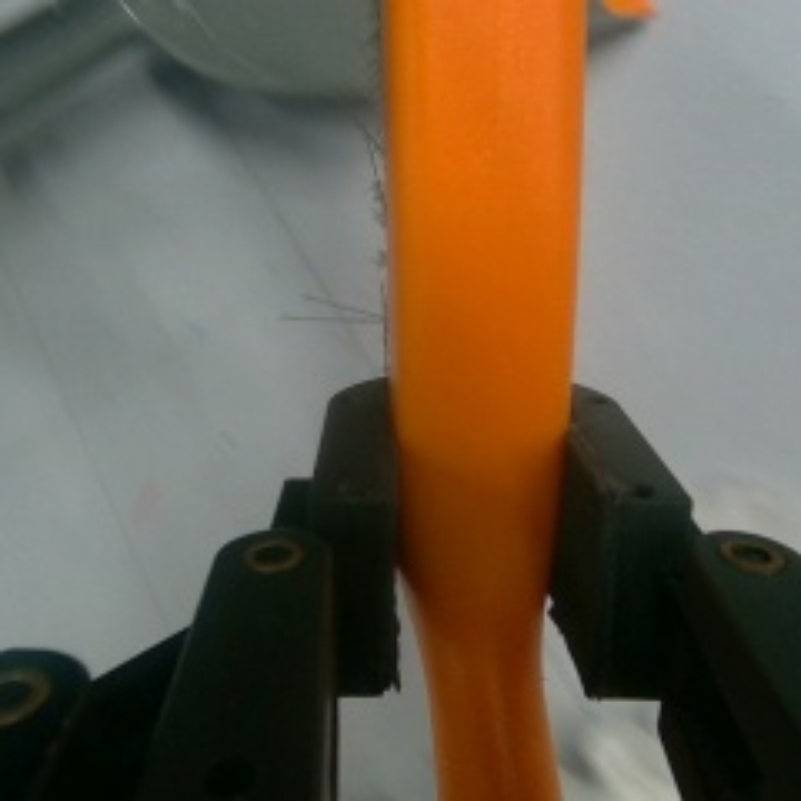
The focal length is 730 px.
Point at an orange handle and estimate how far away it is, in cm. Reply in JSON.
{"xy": [485, 58], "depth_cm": 7.8}
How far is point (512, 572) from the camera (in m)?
0.09
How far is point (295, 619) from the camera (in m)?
0.06
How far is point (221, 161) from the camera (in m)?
0.25
